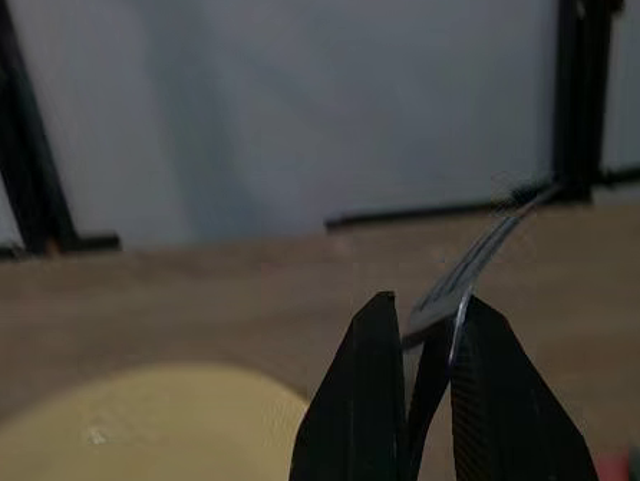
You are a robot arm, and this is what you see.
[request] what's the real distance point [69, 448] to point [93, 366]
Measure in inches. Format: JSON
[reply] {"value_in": 3}
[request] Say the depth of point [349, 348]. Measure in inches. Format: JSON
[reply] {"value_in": 3}
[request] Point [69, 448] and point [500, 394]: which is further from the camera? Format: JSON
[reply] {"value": "point [69, 448]"}
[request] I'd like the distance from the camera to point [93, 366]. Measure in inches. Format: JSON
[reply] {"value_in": 15}
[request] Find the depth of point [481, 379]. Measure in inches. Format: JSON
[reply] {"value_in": 3}
